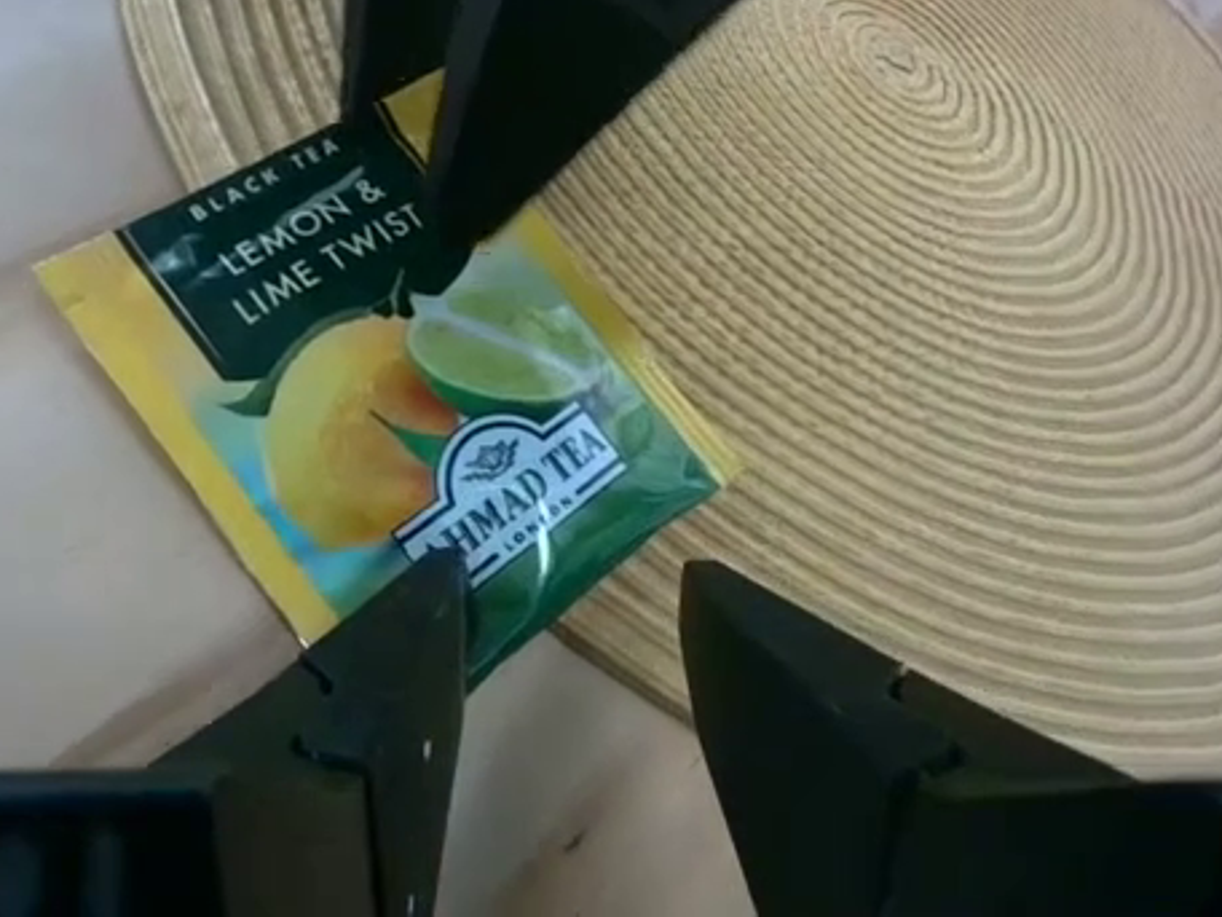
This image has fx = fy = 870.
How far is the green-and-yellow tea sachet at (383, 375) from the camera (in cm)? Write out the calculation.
True size ≈ 6.9 cm
Edge pixels: (231, 177), (565, 610)
Size in pixels = √((565 - 231)² + (610 - 177)²) = 547 px
Depth = focal length · true size / size in pixels = 870 · 6.9 / 547 = 11.0 cm
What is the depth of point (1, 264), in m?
0.100
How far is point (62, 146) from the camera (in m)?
0.109
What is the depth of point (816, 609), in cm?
11.4
